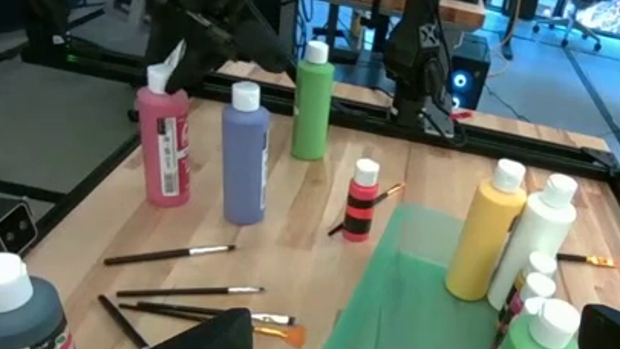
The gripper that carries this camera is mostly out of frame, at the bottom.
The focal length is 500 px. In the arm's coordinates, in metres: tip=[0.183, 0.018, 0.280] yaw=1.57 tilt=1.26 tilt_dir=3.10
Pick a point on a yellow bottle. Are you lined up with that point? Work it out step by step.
Yellow bottle: at (498, 198)
Where the gripper would land, going straight down: below the picture
Offset right in the picture ~ 0.122 m
Offset up in the picture ~ 0.326 m
Picture right, in the arm's axes = (cos(yaw), sin(yaw)) = (cos(1.57), sin(1.57)) = (0.001, 1.000)
Picture up, in the arm's axes = (-sin(yaw), cos(yaw)) = (-1.000, 0.001)
Move = offset right * picture right + offset up * picture up = 0.122 * (0.001, 1.000) + 0.326 * (-1.000, 0.001) = (-0.326, 0.122) m
New position = tip + move = (0.183, 0.018) + (-0.326, 0.122) = (-0.143, 0.140) m
Length of the move = sqrt((-0.326)**2 + 0.122**2) = 0.348 m
Lined up (within 0.02 m)? 0.348 >= 0.02, so no
